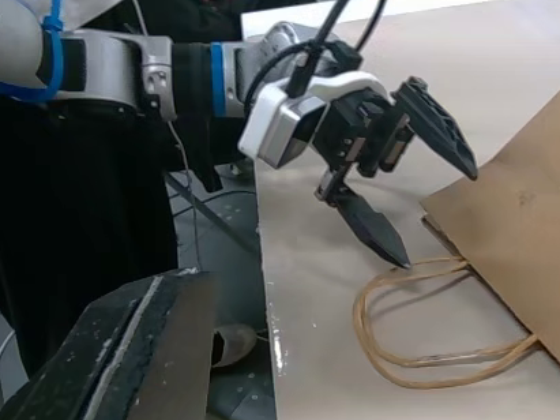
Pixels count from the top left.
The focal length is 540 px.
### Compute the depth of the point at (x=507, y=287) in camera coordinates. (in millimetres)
319

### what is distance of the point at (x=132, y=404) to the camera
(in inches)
2.5

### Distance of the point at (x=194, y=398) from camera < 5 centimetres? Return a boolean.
False

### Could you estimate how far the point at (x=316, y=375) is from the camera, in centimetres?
31.0

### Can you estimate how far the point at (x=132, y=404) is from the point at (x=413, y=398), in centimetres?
25.3

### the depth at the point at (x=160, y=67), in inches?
16.3

